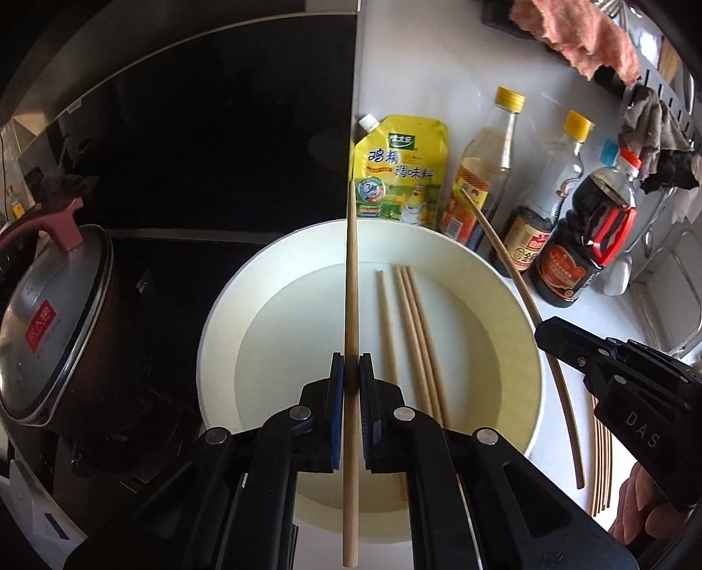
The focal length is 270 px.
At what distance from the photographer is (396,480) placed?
0.18 metres

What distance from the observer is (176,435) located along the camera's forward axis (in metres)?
0.17

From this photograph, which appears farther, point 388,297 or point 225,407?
point 388,297

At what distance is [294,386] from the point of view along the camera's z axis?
0.22 m

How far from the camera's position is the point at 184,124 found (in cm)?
22.7

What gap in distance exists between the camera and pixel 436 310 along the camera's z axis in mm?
280

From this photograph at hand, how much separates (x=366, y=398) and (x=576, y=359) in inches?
4.45

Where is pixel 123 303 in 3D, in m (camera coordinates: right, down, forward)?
(-0.176, 0.008, 0.154)

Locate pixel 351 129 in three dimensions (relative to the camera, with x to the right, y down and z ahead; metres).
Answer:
(0.000, -0.168, 0.238)

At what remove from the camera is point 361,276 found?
300 millimetres

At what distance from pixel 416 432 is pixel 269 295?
0.759 ft

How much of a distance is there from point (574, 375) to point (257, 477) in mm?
367

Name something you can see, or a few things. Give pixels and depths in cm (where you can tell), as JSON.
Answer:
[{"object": "glass lid", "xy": [57, 320]}, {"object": "white basin", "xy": [220, 333], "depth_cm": 20.5}, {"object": "yellow seasoning pouch", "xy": [402, 167], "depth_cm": 32.7}]

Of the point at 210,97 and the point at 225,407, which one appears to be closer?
the point at 225,407

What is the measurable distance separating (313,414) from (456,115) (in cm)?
36.2

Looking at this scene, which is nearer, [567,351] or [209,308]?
[567,351]

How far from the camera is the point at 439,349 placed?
25.2cm

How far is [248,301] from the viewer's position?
0.798ft
